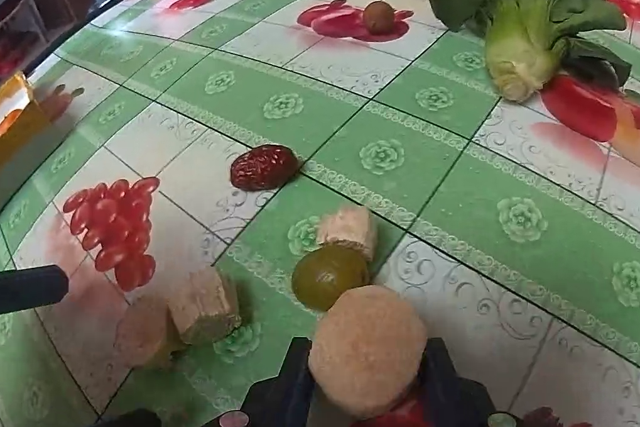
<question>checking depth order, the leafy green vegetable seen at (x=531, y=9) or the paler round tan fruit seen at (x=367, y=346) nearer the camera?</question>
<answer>The paler round tan fruit.</answer>
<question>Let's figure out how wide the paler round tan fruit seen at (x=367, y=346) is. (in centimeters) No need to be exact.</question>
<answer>Roughly 3 cm.</answer>
